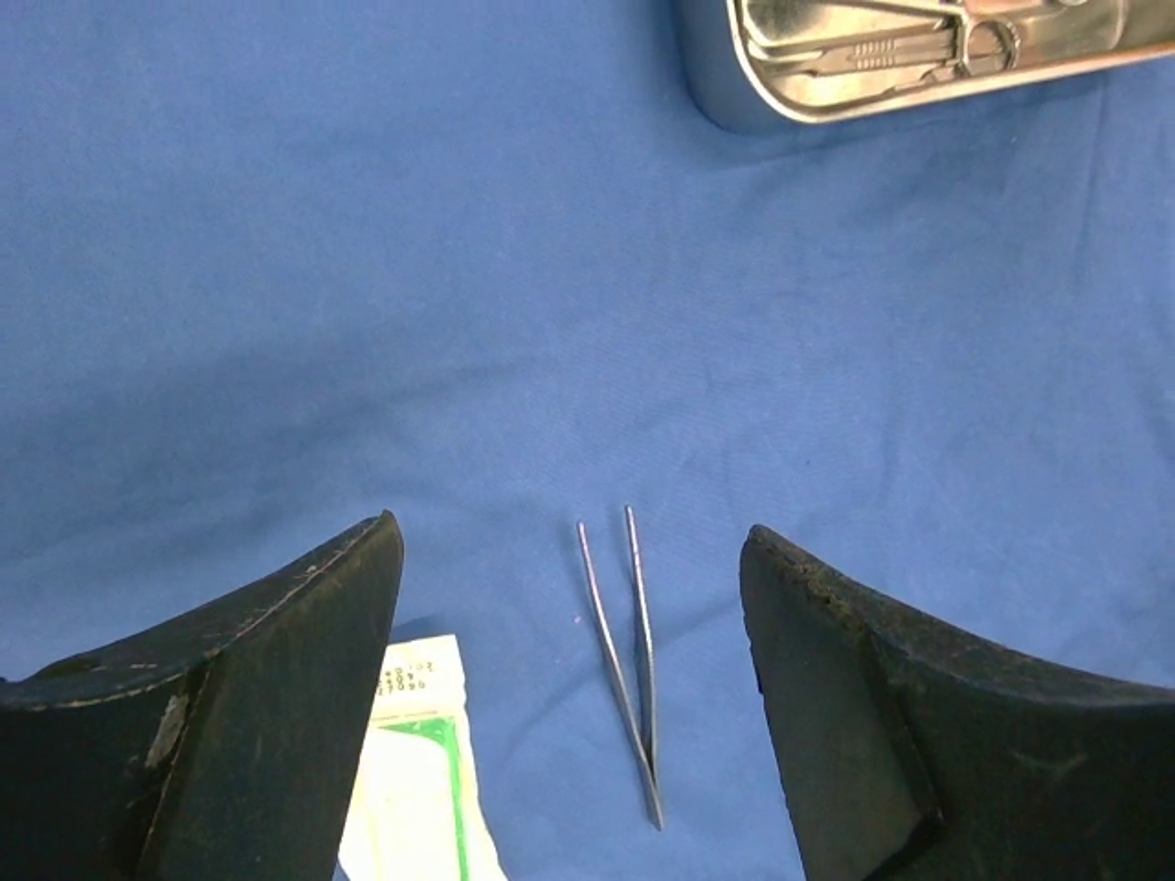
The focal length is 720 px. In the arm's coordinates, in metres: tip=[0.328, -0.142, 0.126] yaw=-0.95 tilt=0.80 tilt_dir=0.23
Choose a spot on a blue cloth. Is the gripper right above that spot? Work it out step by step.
Blue cloth: at (437, 265)
Where the gripper would land: (459, 460)
Gap right in the picture ≈ -0.006 m
Gap up in the picture ≈ 0.064 m
Picture right, in the arm's axes = (cos(yaw), sin(yaw)) = (cos(-0.95), sin(-0.95)) = (0.582, -0.813)
Picture up, in the arm's axes = (-sin(yaw), cos(yaw)) = (0.813, 0.582)
Move = gap right * picture right + gap up * picture up = -0.006 * (0.582, -0.813) + 0.064 * (0.813, 0.582) = (0.049, 0.042) m
Goal = tip + move = (0.328, -0.142) + (0.049, 0.042) = (0.377, -0.100) m
Distance to move = sqrt(0.049^2 + 0.042^2) = 0.065 m
Lined up (within 0.02 m)? 0.065 >= 0.02, so no
